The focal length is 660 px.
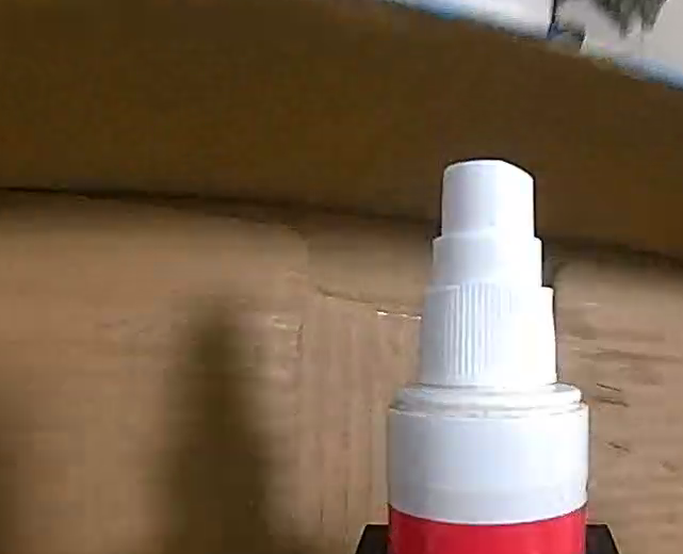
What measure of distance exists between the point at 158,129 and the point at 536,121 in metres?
0.078

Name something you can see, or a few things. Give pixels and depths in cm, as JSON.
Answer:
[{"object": "open cardboard box", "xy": [72, 330], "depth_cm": 17.2}, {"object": "white spray bottle", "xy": [488, 490], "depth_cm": 8.4}]

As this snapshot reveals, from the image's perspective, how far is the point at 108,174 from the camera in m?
0.162

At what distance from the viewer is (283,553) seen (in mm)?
178

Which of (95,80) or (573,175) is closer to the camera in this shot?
(95,80)

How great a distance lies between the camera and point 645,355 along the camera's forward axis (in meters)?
0.210

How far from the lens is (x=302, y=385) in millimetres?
185

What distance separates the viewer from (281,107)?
12.4cm

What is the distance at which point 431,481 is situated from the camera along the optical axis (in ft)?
0.290

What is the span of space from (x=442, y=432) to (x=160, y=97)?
0.081m

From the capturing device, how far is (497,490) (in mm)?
84

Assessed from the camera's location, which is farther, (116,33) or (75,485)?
(75,485)

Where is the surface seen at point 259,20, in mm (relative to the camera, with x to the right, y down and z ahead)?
(-14, -39, 93)

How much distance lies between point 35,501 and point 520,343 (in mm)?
145

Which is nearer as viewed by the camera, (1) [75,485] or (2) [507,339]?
(2) [507,339]

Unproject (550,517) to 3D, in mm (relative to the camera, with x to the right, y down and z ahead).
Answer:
(29, 34, 85)

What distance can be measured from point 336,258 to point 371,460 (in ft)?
0.196

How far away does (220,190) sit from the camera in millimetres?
176
